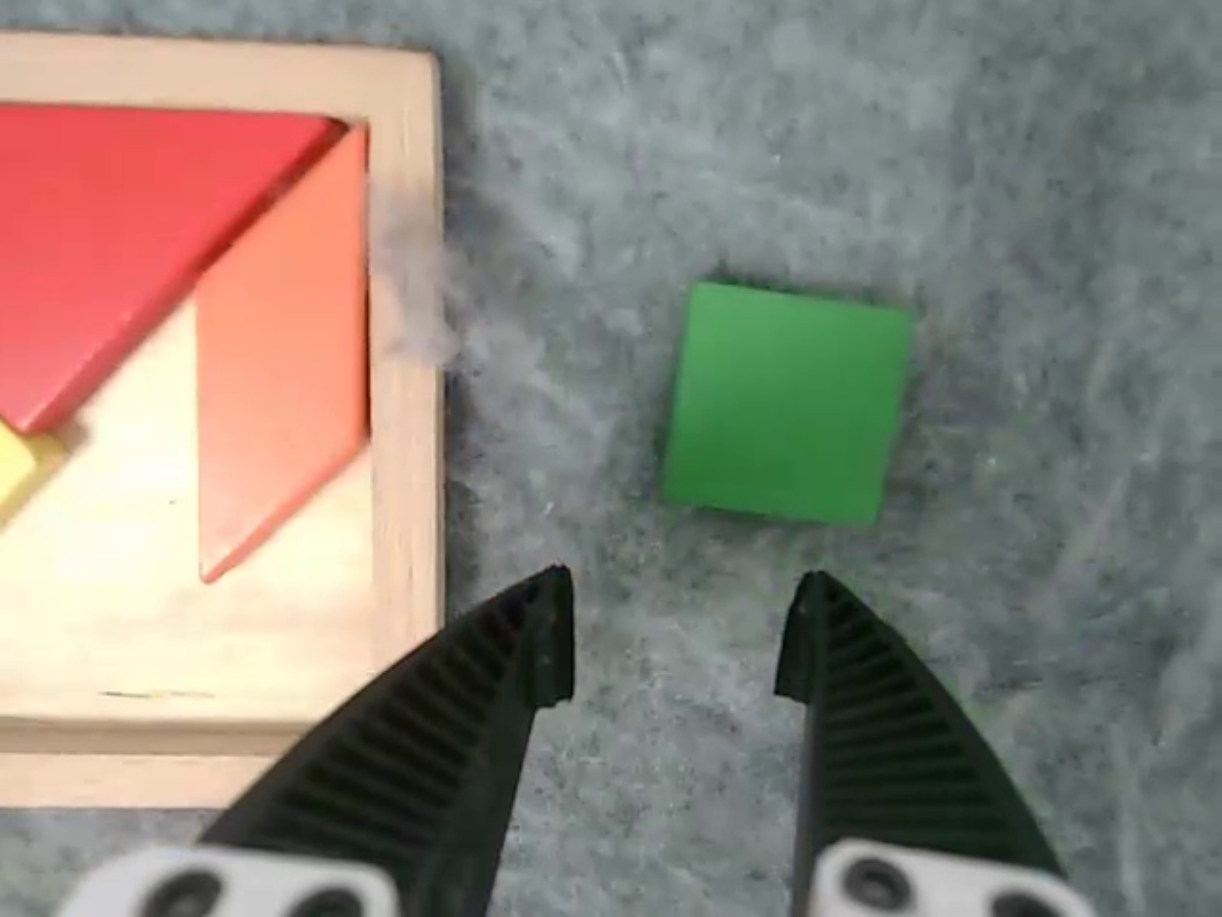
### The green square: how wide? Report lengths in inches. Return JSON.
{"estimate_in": 1.5}

